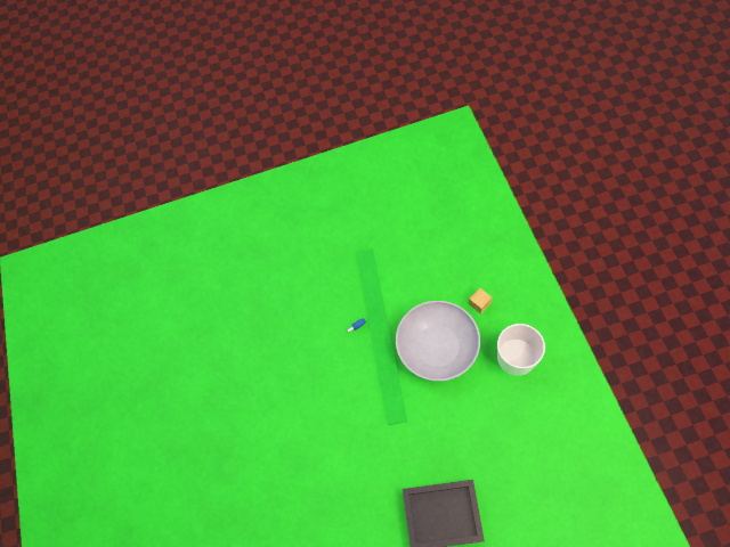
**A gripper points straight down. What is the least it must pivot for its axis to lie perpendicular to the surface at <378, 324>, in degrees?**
0

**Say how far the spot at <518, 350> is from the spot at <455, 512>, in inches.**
9.8

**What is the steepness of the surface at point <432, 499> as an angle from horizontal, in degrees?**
0

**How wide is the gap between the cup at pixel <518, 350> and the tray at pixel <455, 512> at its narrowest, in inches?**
6.3

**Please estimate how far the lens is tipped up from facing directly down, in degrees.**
25

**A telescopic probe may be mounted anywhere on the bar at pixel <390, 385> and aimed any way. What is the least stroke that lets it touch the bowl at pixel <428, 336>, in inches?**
0.7

